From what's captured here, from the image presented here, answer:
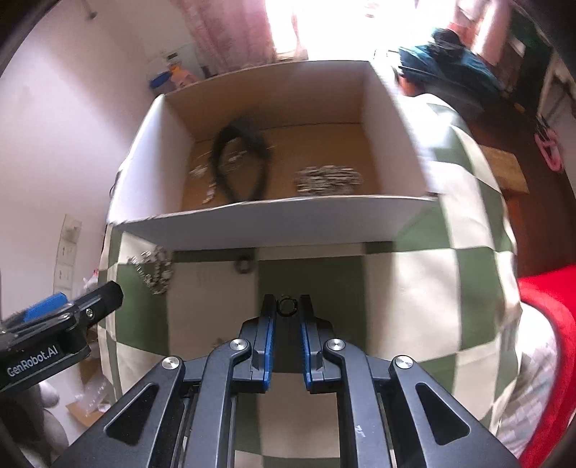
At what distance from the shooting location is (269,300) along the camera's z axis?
4.52 inches

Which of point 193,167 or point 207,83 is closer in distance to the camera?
point 207,83

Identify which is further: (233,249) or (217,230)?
(233,249)

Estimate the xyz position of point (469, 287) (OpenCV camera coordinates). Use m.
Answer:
(0.134, 0.032, 0.119)

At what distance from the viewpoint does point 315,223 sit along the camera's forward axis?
10.6 centimetres

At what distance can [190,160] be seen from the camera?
0.183 m

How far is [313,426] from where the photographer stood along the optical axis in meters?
0.112

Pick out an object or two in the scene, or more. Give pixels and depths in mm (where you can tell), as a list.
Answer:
- green-and-cream checked cloth [413,281]: 129 mm
- small dark ring [287,305]
- black looped band [230,172]
- open cardboard box [273,219]: 100 mm

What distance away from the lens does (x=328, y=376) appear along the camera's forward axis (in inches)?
2.62

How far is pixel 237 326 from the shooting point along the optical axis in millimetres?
139

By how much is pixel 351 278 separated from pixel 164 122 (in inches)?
7.22

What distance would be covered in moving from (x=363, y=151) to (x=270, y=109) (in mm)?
86

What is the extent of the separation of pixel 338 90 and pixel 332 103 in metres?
0.015

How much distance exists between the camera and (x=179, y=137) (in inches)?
6.43

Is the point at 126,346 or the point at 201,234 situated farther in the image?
the point at 126,346

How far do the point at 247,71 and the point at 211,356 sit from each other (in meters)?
0.180

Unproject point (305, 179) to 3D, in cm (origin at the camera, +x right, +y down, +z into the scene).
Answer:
(1.4, -4.7, 15.7)

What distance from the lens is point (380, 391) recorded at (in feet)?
0.206
